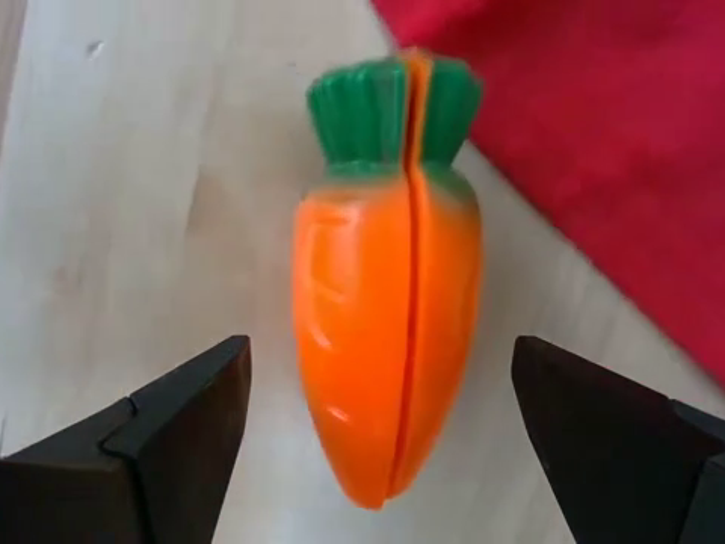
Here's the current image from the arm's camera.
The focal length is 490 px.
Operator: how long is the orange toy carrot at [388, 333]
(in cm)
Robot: 8.5 cm
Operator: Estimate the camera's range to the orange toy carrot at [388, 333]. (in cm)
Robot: 8.7 cm
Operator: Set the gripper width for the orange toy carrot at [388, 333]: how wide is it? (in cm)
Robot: 3.6 cm
